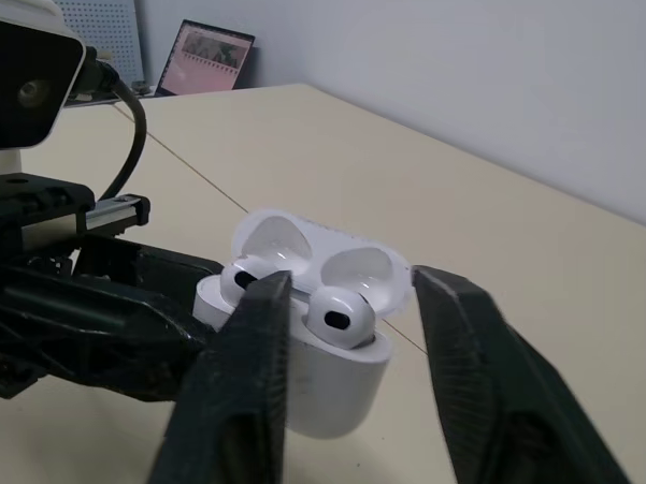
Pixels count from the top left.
Estimate how far from the lens the spot at (139, 457) is. approx. 21.5 centimeters
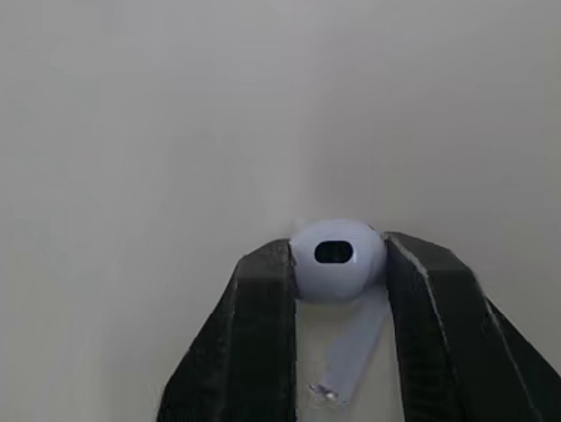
Estimate how far from the lens the spot at (435, 352) is. approx. 7.0 centimeters
